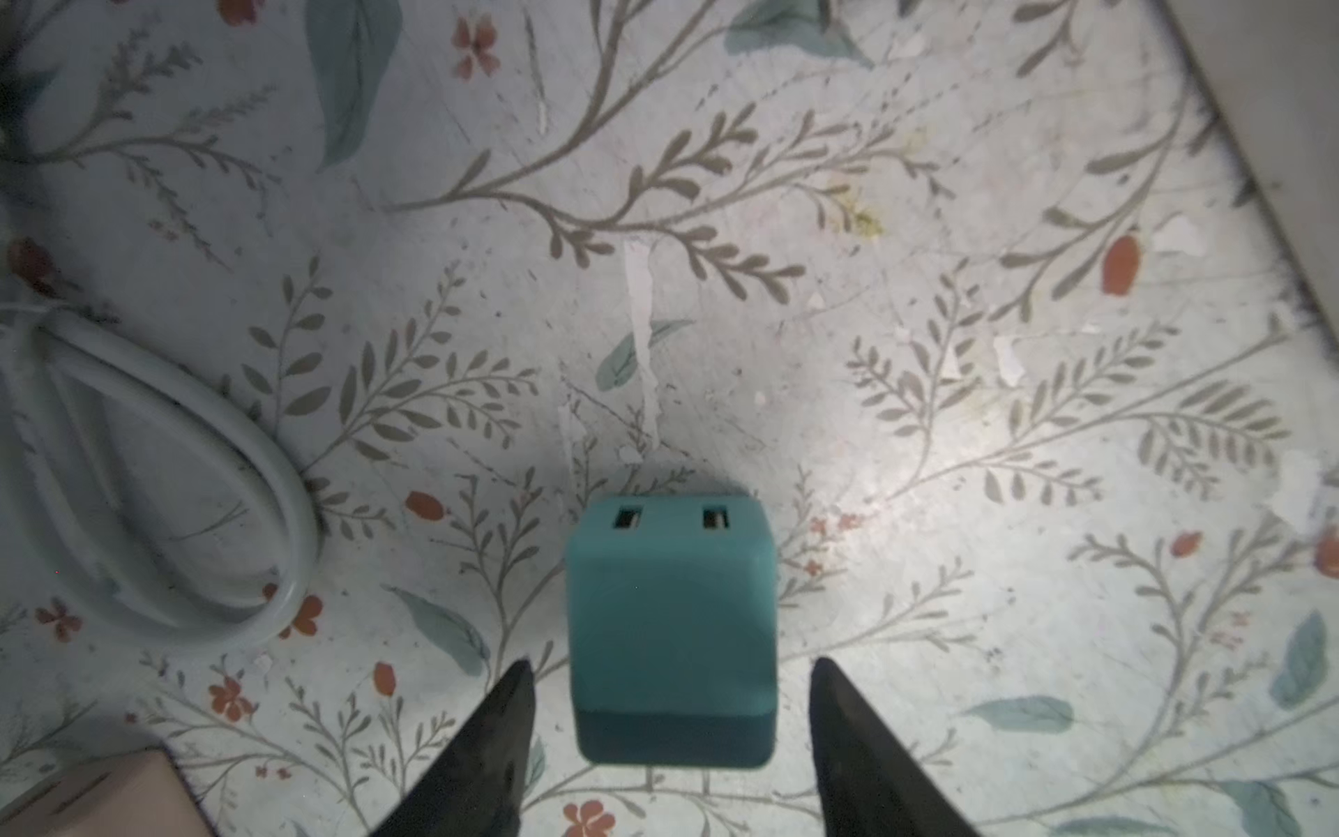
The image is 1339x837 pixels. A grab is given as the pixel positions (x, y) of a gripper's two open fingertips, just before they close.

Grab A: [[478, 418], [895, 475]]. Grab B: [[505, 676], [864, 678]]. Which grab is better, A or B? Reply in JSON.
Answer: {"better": "B", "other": "slips"}

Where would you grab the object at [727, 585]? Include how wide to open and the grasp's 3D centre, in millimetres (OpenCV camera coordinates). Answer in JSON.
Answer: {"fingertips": [[540, 602], [818, 603]], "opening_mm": 64, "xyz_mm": [1, 39, 108]}

